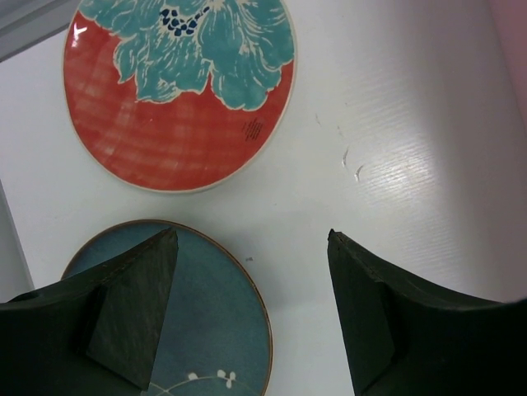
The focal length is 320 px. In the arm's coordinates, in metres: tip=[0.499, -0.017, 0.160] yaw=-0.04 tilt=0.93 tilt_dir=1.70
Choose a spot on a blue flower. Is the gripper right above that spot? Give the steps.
Blue flower: pixel (176, 43)
Going straight down, the gripper lands at: (292, 225)
Offset right in the picture ~ -0.101 m
Offset up in the picture ~ 0.163 m
Picture right, in the arm's axes = (cos(yaw), sin(yaw)) = (cos(-0.04), sin(-0.04)) = (0.999, -0.040)
Picture up, in the arm's axes = (-sin(yaw), cos(yaw)) = (0.040, 0.999)
Move = offset right * picture right + offset up * picture up = -0.101 * (0.999, -0.040) + 0.163 * (0.040, 0.999) = (-0.094, 0.167) m
Goal = tip + move = (0.499, -0.017) + (-0.094, 0.167) = (0.405, 0.150) m
Length of the move = sqrt((-0.094)**2 + 0.167**2) = 0.192 m
Lined up (within 0.02 m)? 0.192 >= 0.02, so no
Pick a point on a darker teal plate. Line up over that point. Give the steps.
Darker teal plate: pixel (215, 352)
Going straight down, the gripper lands at: (292, 225)
Offset right in the picture ~ -0.071 m
Offset up in the picture ~ -0.117 m
Picture right, in the arm's axes = (cos(yaw), sin(yaw)) = (cos(-0.04), sin(-0.04)) = (0.999, -0.040)
Picture up, in the arm's axes = (-sin(yaw), cos(yaw)) = (0.040, 0.999)
Move = offset right * picture right + offset up * picture up = -0.071 * (0.999, -0.040) + (-0.117) * (0.040, 0.999) = (-0.076, -0.114) m
Goal = tip + move = (0.499, -0.017) + (-0.076, -0.114) = (0.423, -0.131) m
Length of the move = sqrt((-0.076)**2 + (-0.114)**2) = 0.137 m
Lined up already (within 0.02 m)? 0.137 >= 0.02, so no
